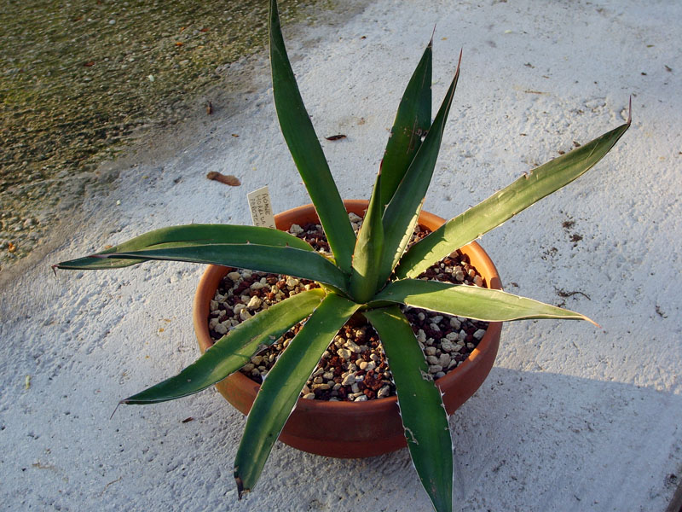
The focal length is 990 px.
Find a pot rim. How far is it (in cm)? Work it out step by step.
Position in the image: (367, 404)
Opposite edges: (195, 305), (499, 328)
Size in the image = sqrt((499 - 195)^2 + (328 - 305)^2) = 305 px
Physical size: about 25.5 cm
Distance from the camera = focal length * physical size / size in the image = 990 * 25.5 / 305 = 82.8 cm
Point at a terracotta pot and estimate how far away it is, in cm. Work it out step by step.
Position in the image: (352, 416)
Opposite edges: (216, 385), (493, 362)
Size in the image = sqrt((493 - 216)^2 + (385 - 362)^2) = 278 px
Physical size: about 22.0 cm
Distance from the camera = focal length * physical size / size in the image = 990 * 22.0 / 278 = 78.3 cm
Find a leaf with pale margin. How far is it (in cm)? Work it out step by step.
Position in the image: (251, 260)
Opposite edges: (99, 255), (346, 276)
Size in the image = sqrt((346 - 99)^2 + (276 - 255)^2) = 248 px
Physical size: about 19.1 cm
Distance from the camera = focal length * physical size / size in the image = 990 * 19.1 / 248 = 76.2 cm
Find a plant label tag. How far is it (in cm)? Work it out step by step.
Position in the image: (261, 208)
Opposite edges: (257, 190), (265, 227)
Size in the image = sqrt((265 - 257)^2 + (227 - 190)^2) = 38 px
Physical size: about 3.4 cm
Distance from the camera = focal length * physical size / size in the image = 990 * 3.4 / 38 = 88.6 cm
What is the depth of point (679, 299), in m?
1.014
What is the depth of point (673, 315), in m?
0.998
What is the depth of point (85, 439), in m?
0.896
